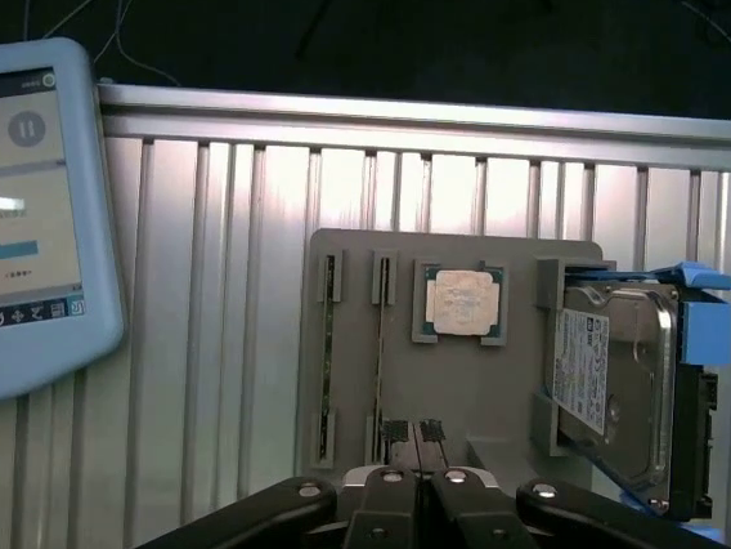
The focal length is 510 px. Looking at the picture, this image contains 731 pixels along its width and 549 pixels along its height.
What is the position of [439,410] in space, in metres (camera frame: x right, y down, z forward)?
(0.052, 0.095, 0.354)

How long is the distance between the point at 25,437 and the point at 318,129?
302 mm

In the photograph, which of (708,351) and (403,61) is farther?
(403,61)

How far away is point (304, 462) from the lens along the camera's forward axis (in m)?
0.358

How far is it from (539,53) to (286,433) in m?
1.122

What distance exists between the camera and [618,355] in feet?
0.809

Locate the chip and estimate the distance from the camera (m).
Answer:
[461,303], 0.341 m

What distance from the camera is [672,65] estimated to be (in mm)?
1172

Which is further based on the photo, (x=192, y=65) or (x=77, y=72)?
(x=192, y=65)

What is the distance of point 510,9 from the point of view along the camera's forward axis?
45.81 inches

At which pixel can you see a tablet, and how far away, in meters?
(22, 209), 0.332 meters

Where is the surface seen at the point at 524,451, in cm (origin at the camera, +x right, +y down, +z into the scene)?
(11.2, 12.4, 35.3)

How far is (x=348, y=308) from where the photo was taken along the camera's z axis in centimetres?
35.5

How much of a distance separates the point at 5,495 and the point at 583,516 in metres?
0.416

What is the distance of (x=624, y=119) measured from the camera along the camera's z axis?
361 mm

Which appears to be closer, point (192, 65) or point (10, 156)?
point (10, 156)

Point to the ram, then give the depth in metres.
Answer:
(381,352), 0.348 metres

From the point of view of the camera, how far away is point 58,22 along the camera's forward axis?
120.7 cm

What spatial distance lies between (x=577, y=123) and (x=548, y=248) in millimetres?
94

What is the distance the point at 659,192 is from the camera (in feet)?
1.183
